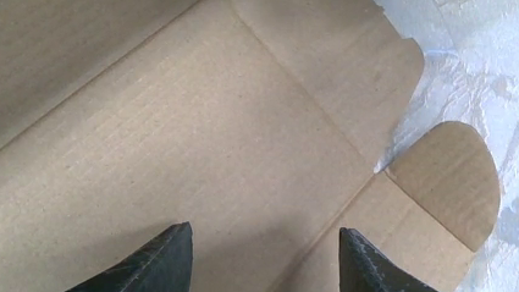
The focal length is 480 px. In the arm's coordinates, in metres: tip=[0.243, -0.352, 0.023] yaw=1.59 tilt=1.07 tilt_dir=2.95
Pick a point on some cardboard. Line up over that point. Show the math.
Cardboard: at (106, 102)
Where the gripper would land: (250, 239)
Error right in the image: about -0.048 m
Error up in the image: about 0.042 m
Image right, in the arm's axes = (cos(yaw), sin(yaw)) = (cos(1.59), sin(1.59)) = (-0.019, 1.000)
Image up, in the arm's axes = (-sin(yaw), cos(yaw)) = (-1.000, -0.019)
Move = error right * image right + error up * image up = -0.048 * (-0.019, 1.000) + 0.042 * (-1.000, -0.019) = (-0.041, -0.049) m
New position = tip + move = (0.243, -0.352) + (-0.041, -0.049) = (0.202, -0.401) m
Length of the move = sqrt((-0.041)^2 + (-0.049)^2) = 0.064 m
Lined up already (within 0.02 m)? 0.064 >= 0.02, so no
